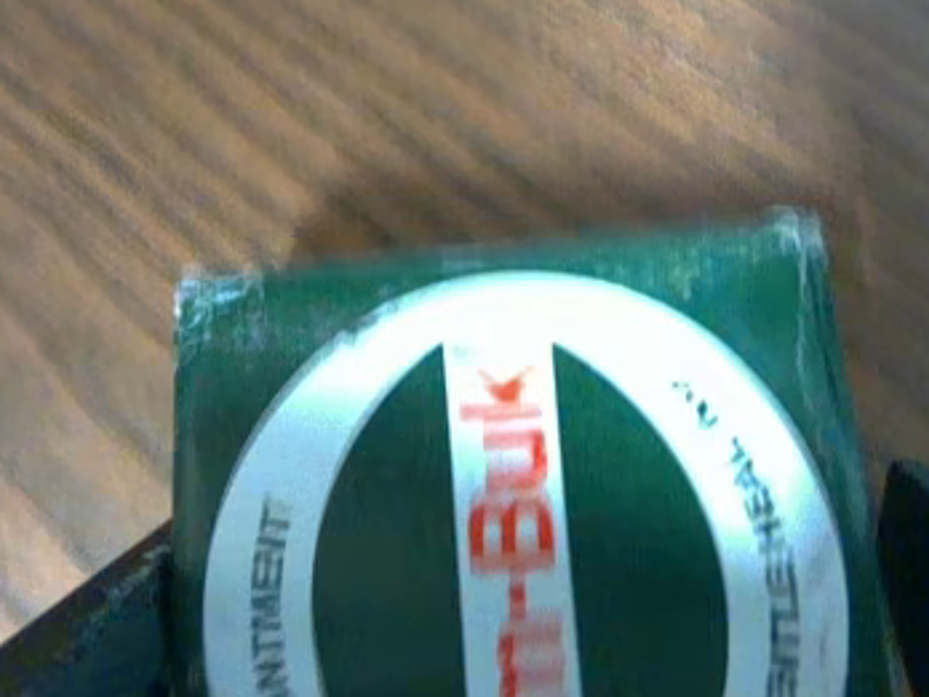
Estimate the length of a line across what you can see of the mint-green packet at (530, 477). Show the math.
True span ≈ 6.0 cm
Opposite edges: (176, 488), (859, 468)
Span in the image = √((859 - 176)² + (488 - 468)²) = 683 px
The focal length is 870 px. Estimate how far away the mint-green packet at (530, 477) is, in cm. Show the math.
Depth = focal length × true span / span in the image = 870 × 6.0 / 683 = 7.6 cm
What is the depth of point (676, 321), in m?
0.08
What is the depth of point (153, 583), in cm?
7.8
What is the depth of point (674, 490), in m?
0.07
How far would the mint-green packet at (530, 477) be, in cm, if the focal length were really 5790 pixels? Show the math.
Depth = focal length × true span / span in the image = 5790 × 6.0 / 683 = 50.9 cm
